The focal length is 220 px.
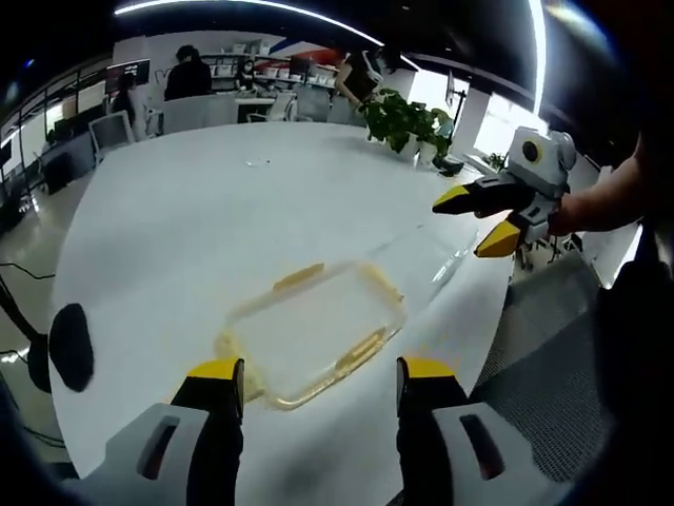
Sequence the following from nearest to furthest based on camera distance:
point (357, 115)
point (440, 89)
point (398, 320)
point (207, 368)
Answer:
point (207, 368) → point (398, 320) → point (357, 115) → point (440, 89)

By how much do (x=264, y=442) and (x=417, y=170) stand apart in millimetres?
876

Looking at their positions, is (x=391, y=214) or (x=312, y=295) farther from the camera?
(x=391, y=214)

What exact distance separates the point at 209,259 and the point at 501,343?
0.44 meters

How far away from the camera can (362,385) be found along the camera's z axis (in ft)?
0.57

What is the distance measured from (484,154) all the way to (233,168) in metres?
5.43

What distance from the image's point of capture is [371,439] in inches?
5.34

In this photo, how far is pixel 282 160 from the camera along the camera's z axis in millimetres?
536

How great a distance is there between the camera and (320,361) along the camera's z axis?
7.31 inches

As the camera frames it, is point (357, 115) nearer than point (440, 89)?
Yes

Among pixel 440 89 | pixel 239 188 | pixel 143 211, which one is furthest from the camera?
pixel 440 89

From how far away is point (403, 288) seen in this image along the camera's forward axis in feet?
0.91

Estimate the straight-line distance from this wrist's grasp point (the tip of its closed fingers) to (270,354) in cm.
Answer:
8.5

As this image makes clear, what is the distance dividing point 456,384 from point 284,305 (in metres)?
0.18

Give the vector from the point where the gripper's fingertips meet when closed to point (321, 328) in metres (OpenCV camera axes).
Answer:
(-0.007, 0.022, 0.088)

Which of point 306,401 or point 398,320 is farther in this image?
point 398,320

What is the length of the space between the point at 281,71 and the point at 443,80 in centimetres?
380.7

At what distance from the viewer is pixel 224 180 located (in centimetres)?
40.3

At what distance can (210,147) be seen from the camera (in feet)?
1.84

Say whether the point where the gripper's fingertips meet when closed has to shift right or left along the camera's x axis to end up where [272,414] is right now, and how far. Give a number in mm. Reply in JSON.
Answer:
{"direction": "left", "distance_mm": 44}

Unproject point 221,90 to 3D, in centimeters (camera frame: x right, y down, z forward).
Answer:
(-228.1, -343.0, 328.6)

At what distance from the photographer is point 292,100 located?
8.026 feet

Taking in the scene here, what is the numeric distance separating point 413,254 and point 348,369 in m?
0.22

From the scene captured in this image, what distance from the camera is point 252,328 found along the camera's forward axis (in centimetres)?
19.5

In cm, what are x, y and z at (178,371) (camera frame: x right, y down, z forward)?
(-13.3, 10.1, 14.1)

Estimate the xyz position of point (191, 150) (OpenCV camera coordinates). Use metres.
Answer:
(-0.428, -0.320, 0.530)

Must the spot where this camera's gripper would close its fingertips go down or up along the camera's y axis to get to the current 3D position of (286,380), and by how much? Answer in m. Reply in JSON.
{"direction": "down", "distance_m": 0.055}
